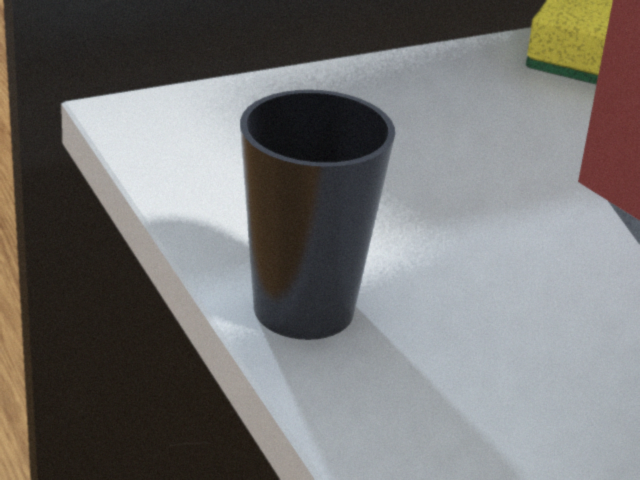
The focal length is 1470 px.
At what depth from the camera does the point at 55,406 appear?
1016 mm

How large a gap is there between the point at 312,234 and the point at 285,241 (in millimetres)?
13

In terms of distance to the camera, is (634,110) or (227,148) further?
(227,148)

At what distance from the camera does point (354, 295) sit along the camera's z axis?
655 millimetres

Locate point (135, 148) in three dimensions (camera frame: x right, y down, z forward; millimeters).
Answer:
(-99, -49, 785)

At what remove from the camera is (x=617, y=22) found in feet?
1.572

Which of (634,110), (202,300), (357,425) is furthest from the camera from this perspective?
(202,300)

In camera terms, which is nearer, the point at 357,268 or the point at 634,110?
the point at 634,110

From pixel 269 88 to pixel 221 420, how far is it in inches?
13.07

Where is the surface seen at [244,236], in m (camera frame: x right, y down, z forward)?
(-0.037, -0.002, 0.721)

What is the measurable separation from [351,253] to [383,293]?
6.3 cm

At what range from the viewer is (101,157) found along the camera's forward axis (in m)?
0.776

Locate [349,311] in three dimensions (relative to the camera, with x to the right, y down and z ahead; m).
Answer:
(0.013, 0.032, 0.658)

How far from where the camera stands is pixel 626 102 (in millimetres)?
487

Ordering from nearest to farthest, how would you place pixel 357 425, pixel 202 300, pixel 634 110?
1. pixel 634 110
2. pixel 357 425
3. pixel 202 300

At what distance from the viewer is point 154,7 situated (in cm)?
88.4

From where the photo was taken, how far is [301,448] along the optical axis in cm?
59.5

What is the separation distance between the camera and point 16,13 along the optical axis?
846mm

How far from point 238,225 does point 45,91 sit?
21.3 cm

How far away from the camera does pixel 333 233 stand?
618 mm

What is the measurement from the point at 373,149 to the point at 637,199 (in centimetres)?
17.0

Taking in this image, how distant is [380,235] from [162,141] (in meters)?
0.141
